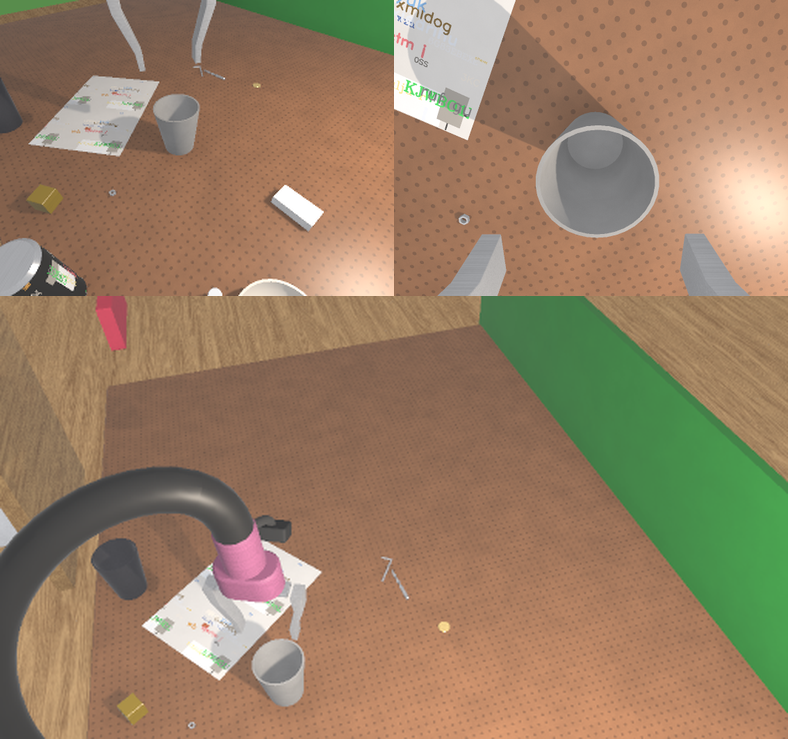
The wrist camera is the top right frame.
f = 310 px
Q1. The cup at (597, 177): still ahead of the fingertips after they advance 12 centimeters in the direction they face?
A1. yes

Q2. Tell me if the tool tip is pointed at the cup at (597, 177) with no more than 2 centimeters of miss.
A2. no

